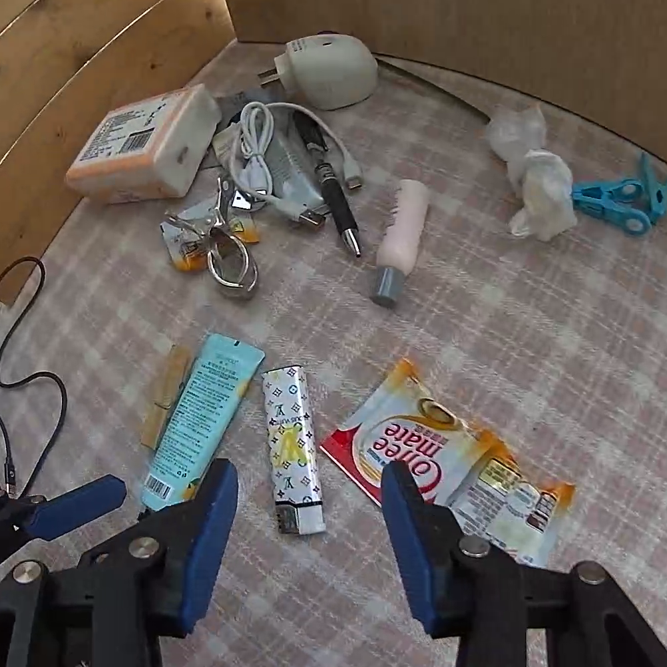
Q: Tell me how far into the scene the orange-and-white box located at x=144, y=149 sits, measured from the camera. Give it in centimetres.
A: 23.0 centimetres
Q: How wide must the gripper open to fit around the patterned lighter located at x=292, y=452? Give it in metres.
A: 0.023 metres
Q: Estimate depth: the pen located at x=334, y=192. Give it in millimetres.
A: 222 millimetres
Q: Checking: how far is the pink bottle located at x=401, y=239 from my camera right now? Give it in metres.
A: 0.192 metres
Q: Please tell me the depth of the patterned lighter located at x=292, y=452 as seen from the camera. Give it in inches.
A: 7.4 inches
